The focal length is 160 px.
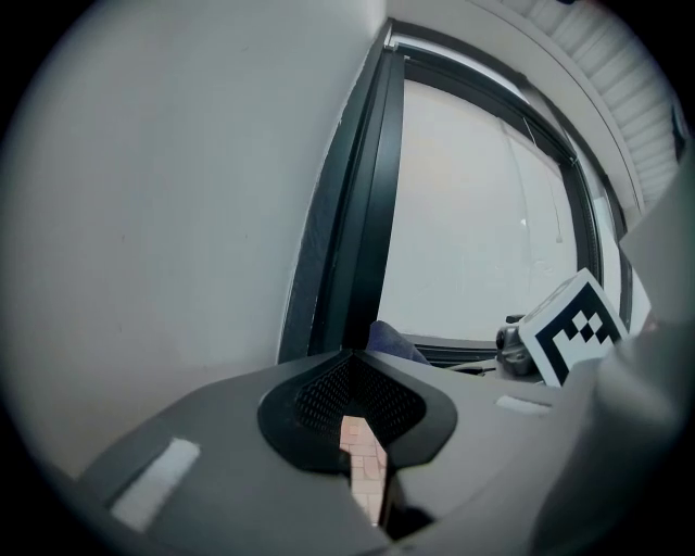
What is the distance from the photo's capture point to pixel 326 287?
0.583ft

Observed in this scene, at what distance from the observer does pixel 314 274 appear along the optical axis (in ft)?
0.57

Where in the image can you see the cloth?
(393, 342)

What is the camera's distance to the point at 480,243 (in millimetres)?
279

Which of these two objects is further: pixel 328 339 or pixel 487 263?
pixel 487 263

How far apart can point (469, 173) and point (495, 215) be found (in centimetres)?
11.3

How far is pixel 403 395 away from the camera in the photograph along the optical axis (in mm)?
64

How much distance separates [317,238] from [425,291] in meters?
0.20

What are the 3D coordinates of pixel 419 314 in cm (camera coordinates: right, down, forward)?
(12.1, 6.7, 26.8)

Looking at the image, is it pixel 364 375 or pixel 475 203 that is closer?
pixel 364 375

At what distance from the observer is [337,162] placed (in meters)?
0.18

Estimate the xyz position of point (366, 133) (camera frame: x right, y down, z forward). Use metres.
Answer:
(0.024, -0.212, 0.196)

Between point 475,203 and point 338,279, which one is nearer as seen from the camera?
point 338,279

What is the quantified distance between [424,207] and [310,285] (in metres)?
0.25

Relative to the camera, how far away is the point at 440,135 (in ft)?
0.96

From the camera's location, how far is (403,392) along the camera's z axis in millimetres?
64

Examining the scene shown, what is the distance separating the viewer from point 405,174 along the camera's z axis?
284 mm

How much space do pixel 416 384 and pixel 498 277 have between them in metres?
0.36
